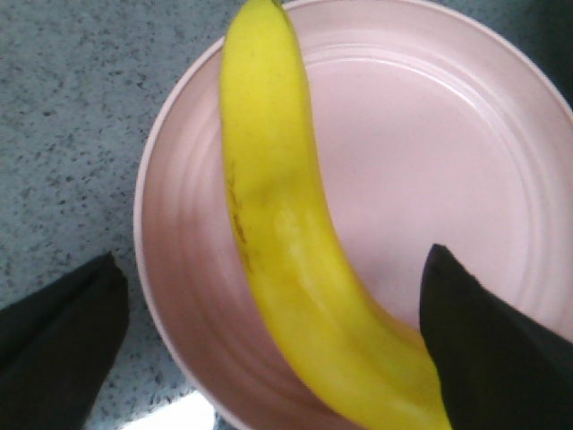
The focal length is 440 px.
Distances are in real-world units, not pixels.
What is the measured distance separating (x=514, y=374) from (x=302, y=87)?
127 millimetres

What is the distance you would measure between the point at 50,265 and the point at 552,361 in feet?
0.643

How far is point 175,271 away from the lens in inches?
6.99

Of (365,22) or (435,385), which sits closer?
(435,385)

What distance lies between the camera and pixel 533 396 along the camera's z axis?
6.8cm

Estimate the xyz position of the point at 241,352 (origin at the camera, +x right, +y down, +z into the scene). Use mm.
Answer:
(-18, 63, 176)

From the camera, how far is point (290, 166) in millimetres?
158

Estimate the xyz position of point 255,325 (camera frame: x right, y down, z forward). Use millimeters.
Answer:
(-13, 54, 183)

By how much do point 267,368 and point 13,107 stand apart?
171 mm

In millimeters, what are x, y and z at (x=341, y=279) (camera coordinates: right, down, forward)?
(18, 29, 149)

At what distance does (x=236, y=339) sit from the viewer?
0.178 m

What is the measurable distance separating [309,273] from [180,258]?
0.203ft

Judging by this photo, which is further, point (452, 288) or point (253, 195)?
point (253, 195)

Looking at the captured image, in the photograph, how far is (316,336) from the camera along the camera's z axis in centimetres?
14.4

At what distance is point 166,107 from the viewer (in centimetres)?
18.5

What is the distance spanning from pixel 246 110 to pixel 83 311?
10.1 cm

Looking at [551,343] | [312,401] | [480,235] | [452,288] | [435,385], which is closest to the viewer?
[551,343]

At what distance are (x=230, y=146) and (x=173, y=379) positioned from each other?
0.339 feet

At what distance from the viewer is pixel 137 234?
0.173 meters

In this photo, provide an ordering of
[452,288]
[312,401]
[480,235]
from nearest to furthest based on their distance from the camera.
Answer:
1. [452,288]
2. [312,401]
3. [480,235]

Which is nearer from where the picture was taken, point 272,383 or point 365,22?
point 272,383

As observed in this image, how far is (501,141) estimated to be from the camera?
21.2cm

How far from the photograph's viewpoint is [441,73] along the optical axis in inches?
8.54
